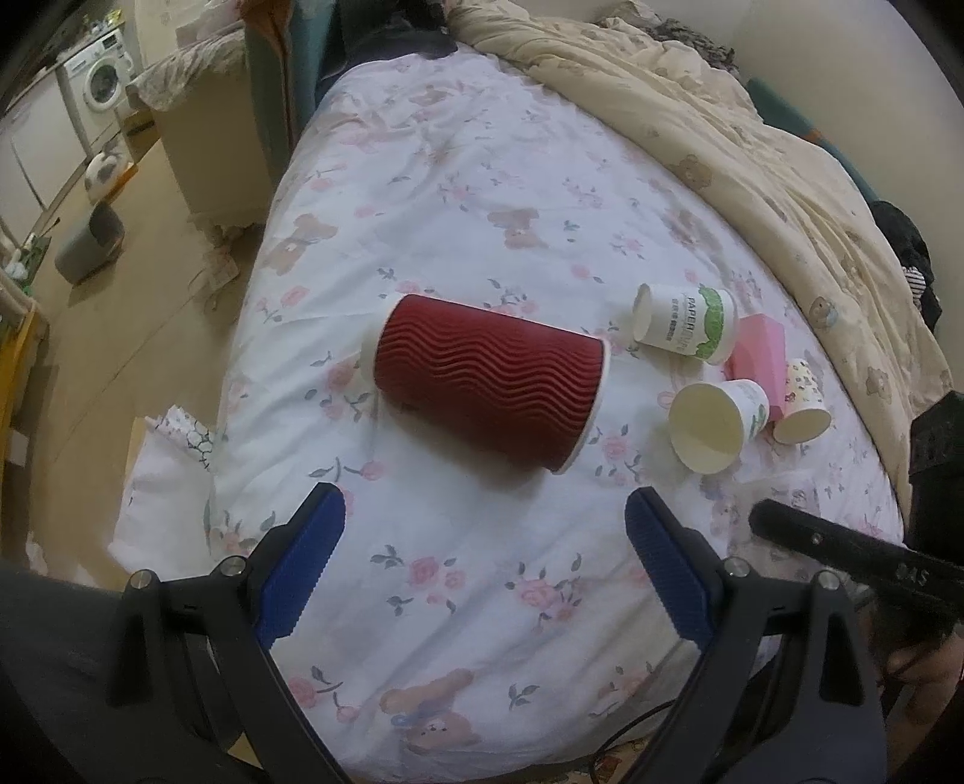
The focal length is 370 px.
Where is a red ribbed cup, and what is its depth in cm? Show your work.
Position in the image: (488, 380)
Edge pixels: (375, 356), (596, 411)
Apparent size = sqrt((596 - 375)^2 + (411 - 356)^2) = 228 px
Physical size: about 12.0 cm
Depth = focal length * physical size / apparent size = 370 * 12.0 / 228 = 19.5 cm
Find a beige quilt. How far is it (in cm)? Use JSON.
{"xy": [754, 133], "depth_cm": 57.8}
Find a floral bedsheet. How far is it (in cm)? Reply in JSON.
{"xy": [482, 181], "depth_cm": 34.9}
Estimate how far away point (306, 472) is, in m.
0.188
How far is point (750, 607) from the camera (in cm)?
5.2
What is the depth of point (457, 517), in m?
0.210
